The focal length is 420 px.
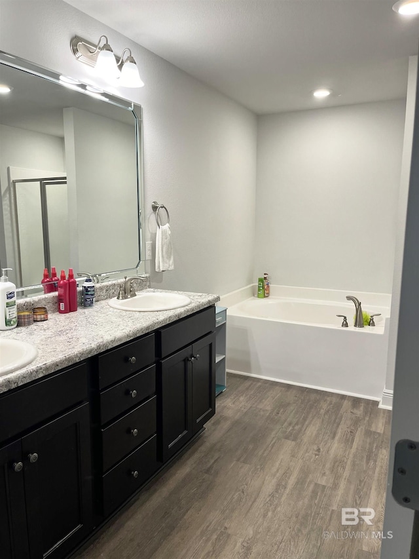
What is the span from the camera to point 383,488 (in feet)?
6.80

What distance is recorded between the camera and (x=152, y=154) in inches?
107

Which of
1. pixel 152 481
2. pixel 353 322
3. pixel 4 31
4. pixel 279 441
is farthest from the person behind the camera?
pixel 353 322

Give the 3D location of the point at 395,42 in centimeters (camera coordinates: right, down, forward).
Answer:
(110, -139, 246)

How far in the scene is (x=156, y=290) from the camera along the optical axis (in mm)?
2684

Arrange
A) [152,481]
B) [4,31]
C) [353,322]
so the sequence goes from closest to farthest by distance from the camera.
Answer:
[4,31], [152,481], [353,322]

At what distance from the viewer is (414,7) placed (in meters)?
2.03

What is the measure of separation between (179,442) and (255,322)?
1471mm

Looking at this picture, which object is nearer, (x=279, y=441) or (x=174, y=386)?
(x=174, y=386)

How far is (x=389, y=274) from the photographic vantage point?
12.6 feet

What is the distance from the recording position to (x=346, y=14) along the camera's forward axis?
2127 millimetres

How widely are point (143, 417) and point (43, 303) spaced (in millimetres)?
720

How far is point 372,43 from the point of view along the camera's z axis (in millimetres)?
2473

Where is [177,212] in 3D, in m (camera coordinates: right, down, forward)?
(-0.23, -0.49, 3.02)

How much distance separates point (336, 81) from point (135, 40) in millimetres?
1557

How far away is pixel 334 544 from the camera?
1733mm

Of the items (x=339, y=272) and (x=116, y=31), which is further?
(x=339, y=272)

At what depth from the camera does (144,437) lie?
194 cm

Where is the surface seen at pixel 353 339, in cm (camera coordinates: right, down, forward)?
(108, 45, 315)

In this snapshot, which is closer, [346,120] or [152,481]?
[152,481]

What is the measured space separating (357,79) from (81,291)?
8.25 ft

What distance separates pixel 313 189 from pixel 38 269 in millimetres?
2878

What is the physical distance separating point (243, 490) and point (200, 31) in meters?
2.44
